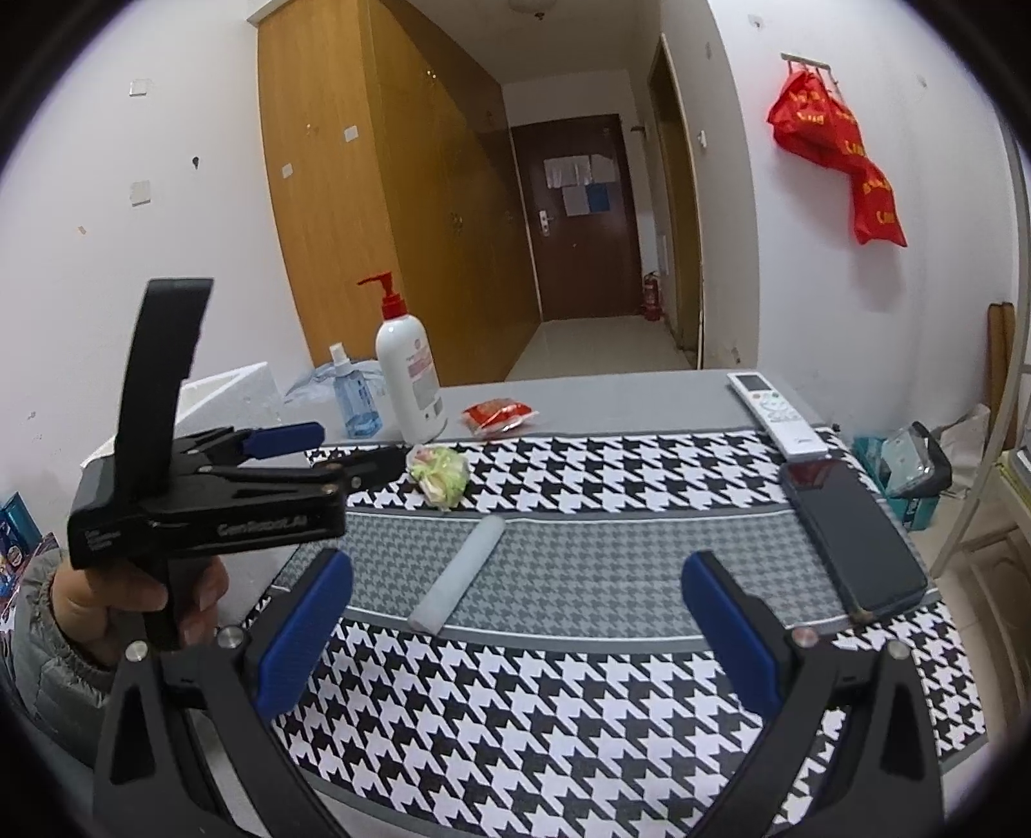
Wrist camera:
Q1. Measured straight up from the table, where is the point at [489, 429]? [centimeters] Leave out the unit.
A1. 1.6

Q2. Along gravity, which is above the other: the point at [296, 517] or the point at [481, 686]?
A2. point at [296, 517]

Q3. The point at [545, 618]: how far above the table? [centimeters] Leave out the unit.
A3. 0.0

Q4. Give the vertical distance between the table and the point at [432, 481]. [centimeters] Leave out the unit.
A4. 2.0

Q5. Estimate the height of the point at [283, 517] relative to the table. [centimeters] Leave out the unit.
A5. 14.0

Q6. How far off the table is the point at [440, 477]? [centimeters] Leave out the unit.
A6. 2.3

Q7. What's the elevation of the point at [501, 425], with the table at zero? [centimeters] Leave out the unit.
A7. 1.6

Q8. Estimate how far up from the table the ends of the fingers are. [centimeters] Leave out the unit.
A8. 11.7

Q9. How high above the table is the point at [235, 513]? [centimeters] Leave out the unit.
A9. 15.2

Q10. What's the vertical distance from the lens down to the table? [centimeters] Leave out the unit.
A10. 21.2

